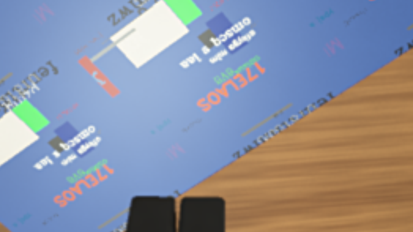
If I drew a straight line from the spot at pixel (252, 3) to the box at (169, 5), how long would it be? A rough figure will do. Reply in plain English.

2cm or so.

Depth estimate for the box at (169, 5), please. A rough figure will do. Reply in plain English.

Its depth is about 20cm.

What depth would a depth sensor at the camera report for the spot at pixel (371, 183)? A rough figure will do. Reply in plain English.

Approximately 29cm.

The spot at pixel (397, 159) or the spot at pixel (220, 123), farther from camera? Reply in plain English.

The farther one is the spot at pixel (397, 159).

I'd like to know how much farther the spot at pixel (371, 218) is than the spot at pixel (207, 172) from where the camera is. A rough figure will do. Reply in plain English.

Estimated 7cm.

